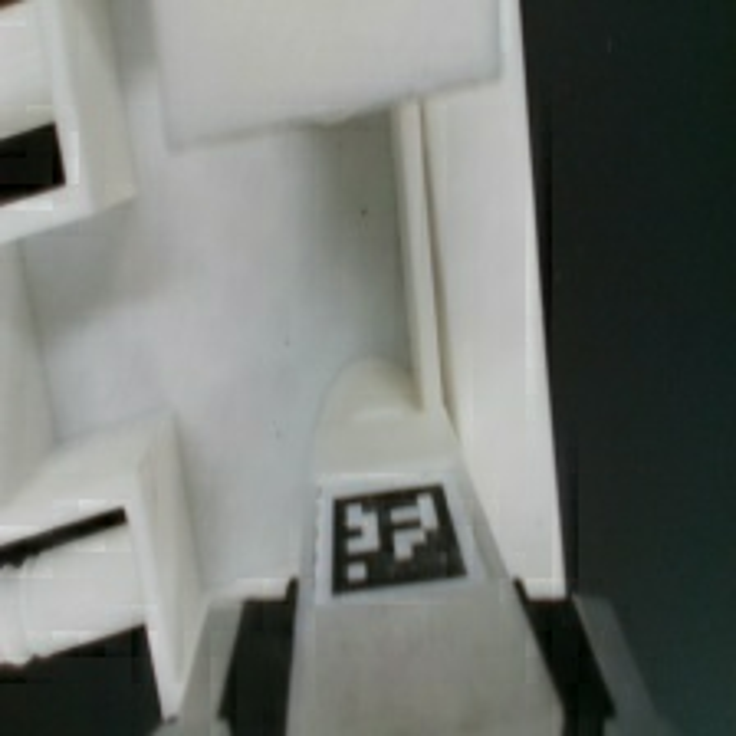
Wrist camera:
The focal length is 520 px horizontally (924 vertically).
(1) What's the distance from my viewpoint to the point at (576, 228) in cm? Number only.
Solution: 13.9
(2) Estimate how far the point at (527, 359) lies from the point at (576, 228) in the physical scene. (Unit: cm) Number only.
Solution: 3.5
(3) In terms of depth, which comes first from the camera: the point at (675, 399) or the point at (510, 343)?
Solution: point at (510, 343)
